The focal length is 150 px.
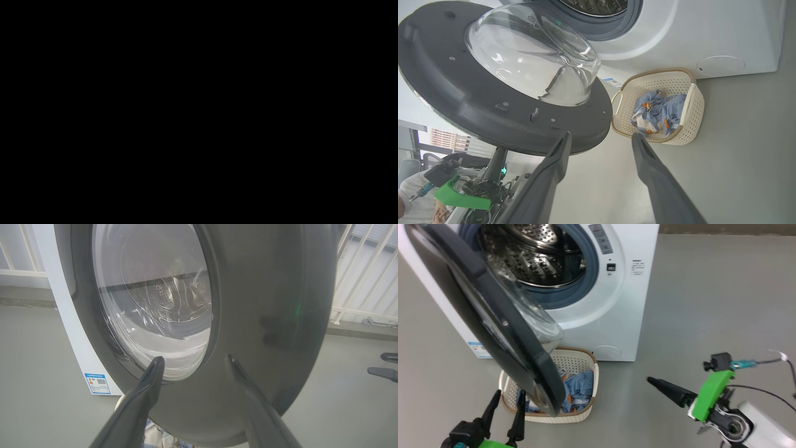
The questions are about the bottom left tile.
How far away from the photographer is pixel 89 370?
0.485m

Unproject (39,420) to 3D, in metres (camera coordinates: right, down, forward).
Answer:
(-0.514, 0.284, 0.462)

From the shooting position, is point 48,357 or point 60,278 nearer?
point 60,278

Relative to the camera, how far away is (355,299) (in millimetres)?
1154

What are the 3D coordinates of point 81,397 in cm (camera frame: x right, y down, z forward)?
(-43.3, 24.3, 55.1)

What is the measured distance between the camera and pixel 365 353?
1094 mm

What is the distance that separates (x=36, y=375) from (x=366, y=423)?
4.577 ft

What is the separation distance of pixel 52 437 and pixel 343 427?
1.032 m

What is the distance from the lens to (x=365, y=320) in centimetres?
127.8

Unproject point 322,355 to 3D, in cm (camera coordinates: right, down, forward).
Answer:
(81.8, 15.3, 99.3)

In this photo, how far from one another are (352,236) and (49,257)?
1.538 meters

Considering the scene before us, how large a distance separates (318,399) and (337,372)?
33.0cm

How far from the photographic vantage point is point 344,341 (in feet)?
3.930

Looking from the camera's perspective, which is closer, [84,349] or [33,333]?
[84,349]

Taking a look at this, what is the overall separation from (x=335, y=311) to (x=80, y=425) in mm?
1733

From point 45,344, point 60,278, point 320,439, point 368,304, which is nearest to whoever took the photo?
point 60,278

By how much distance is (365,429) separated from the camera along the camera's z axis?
578mm

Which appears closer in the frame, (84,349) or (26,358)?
(84,349)

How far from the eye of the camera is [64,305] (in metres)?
0.372

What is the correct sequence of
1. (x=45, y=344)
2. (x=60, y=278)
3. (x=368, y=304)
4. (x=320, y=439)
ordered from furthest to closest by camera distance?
(x=368, y=304)
(x=45, y=344)
(x=320, y=439)
(x=60, y=278)

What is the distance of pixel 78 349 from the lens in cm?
44.3

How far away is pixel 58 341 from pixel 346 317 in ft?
6.778

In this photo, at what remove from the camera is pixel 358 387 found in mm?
786
